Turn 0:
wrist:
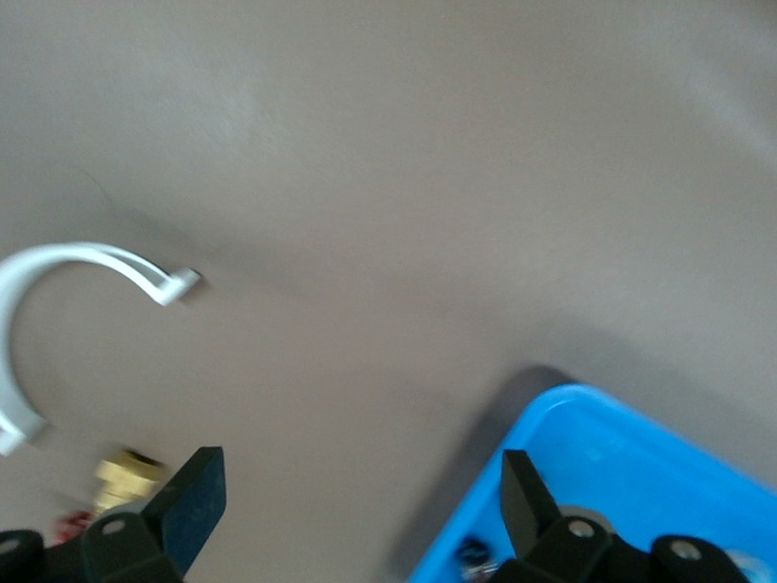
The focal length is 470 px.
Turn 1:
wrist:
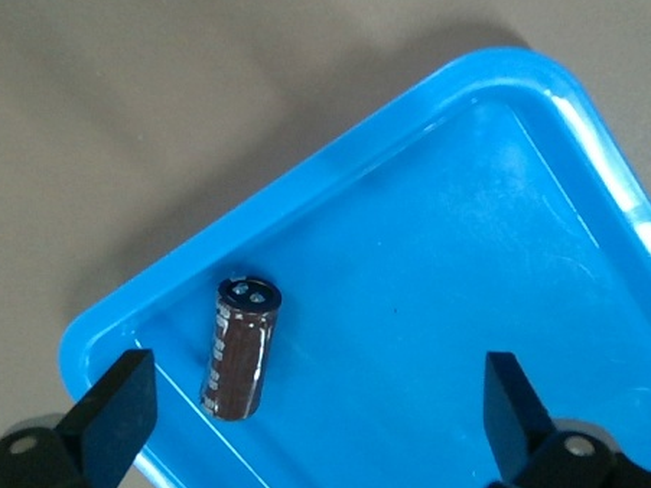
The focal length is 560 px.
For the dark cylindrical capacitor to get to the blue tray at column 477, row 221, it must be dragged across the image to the right.
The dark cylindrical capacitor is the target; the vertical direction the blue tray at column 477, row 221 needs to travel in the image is down.
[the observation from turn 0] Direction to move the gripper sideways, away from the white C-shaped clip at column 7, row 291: right.
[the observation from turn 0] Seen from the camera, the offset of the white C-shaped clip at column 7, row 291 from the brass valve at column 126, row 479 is 0.074 m left, 0.140 m up and 0.018 m back.
